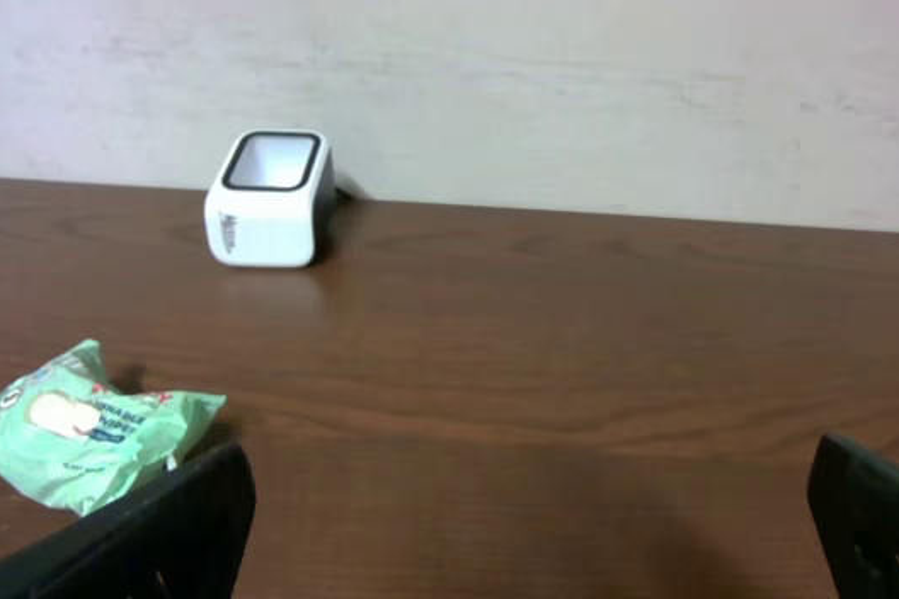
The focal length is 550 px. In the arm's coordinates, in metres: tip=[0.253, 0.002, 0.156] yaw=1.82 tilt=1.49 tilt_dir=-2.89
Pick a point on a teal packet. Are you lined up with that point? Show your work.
Teal packet: pixel (82, 439)
Going straight down, the gripper lands: below the image
Offset right in the image ≈ -0.203 m
Offset up in the image ≈ 0.122 m
Image right, in the arm's axes = (cos(yaw), sin(yaw)) = (cos(1.82), sin(1.82)) = (-0.247, 0.969)
Image up, in the arm's axes = (-sin(yaw), cos(yaw)) = (-0.969, -0.247)
Move = offset right × image right + offset up × image up = -0.203 × (-0.247, 0.969) + 0.122 × (-0.969, -0.247) = (-0.068, -0.227) m
Target = tip + move = (0.253, 0.002) + (-0.068, -0.227) = (0.185, -0.225) m
Distance to move = √((-0.068)² + (-0.227)²) = 0.237 m
Lined up (within 0.02 m)? 0.237 ≥ 0.02, so no
